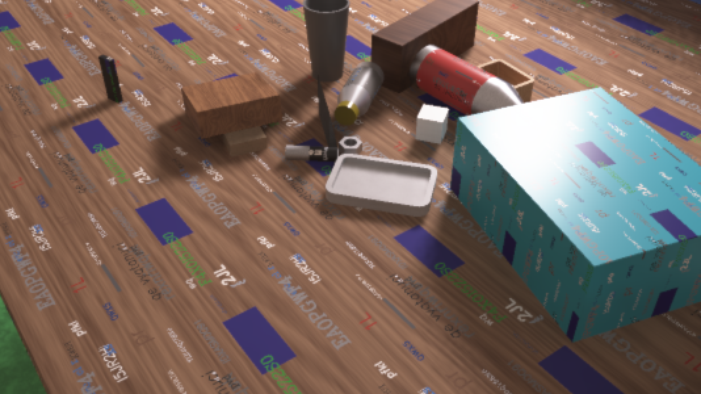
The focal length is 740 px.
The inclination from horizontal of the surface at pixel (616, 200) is 0 deg.
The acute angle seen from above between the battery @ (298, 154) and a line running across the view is 4 deg.
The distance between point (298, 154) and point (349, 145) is 7.2 centimetres.
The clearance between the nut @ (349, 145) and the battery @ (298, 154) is 0.6 centimetres.
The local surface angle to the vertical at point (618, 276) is 0 deg.
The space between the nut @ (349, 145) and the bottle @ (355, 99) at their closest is 3.2 centimetres.
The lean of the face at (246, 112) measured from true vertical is 12 deg.
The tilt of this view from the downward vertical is 51 deg.
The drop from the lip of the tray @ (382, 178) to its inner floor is 0.8 centimetres.
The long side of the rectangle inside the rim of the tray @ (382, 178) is 10.8 centimetres.
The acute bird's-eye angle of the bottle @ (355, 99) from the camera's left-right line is 73 deg.
